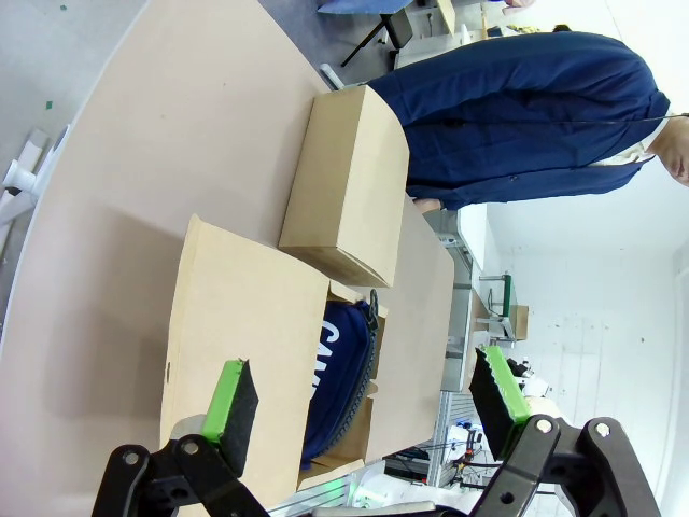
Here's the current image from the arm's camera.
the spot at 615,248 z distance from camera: 315.6 centimeters.
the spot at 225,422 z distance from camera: 10.2 centimeters.
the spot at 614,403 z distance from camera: 272.0 centimeters.
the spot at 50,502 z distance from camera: 20.9 centimeters.
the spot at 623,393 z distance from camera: 270.7 centimeters.
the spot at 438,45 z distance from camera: 238.5 centimeters.
